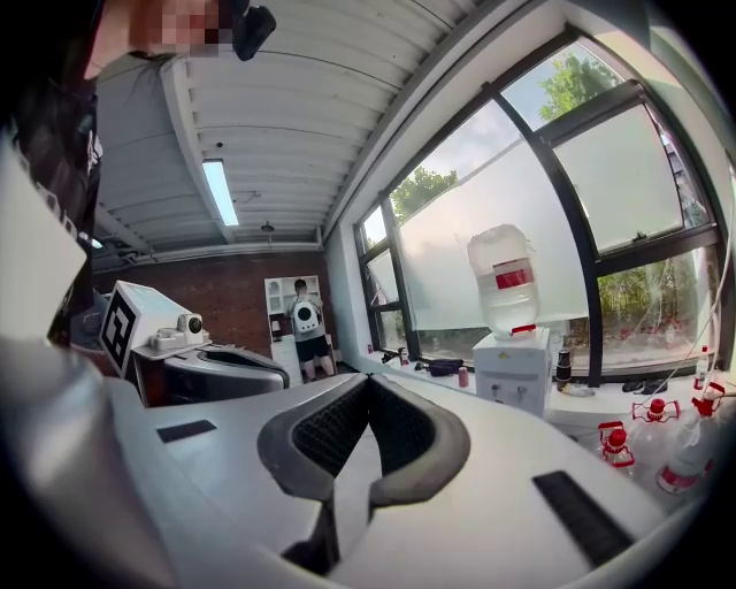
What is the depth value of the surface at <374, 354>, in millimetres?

That's 2552 millimetres.

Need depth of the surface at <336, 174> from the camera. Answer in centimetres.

Its depth is about 212.9 centimetres.

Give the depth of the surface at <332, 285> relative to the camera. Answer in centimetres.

351.4 centimetres.

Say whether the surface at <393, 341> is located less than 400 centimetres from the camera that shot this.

yes

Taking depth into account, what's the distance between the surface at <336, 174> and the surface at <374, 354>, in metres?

That's roughly 2.670 metres.

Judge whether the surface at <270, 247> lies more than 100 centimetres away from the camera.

yes

